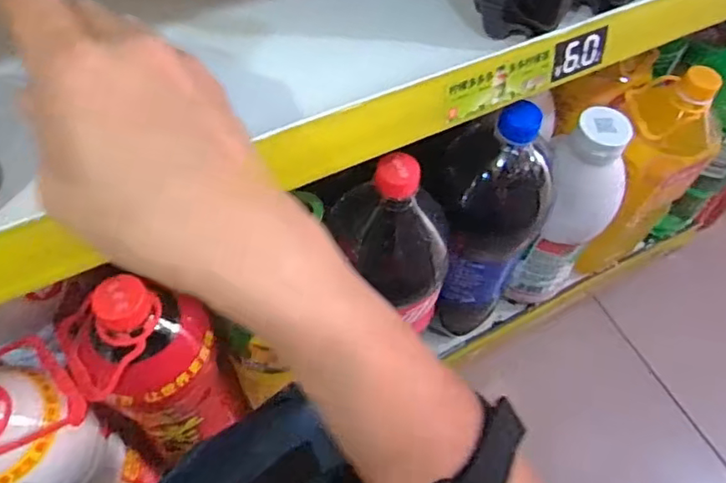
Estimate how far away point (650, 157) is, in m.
0.57
